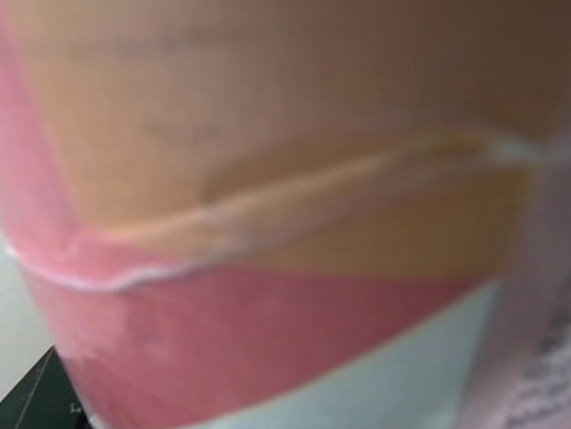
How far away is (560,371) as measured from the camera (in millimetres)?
62

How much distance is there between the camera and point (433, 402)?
5.8cm

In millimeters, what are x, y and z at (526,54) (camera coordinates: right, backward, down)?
(21, -49, -14)

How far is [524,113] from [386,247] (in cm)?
1.7

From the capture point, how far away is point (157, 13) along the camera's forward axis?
0.161 feet

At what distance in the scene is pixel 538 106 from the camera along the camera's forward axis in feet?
0.169

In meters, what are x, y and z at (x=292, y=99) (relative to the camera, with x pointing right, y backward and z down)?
(0.001, -0.050, -0.010)

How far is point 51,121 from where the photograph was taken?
0.060 metres

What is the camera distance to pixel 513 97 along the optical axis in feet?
0.166

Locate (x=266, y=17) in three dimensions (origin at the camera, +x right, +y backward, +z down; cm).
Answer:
(-0.2, -4.7, -1.6)

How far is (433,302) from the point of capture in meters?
0.056

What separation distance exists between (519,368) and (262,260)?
30 mm

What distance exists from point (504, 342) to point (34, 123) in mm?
56

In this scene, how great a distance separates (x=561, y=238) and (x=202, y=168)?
37 millimetres

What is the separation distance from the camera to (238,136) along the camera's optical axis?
0.052 m

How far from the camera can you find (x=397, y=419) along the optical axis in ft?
0.188

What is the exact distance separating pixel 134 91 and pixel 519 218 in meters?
0.039
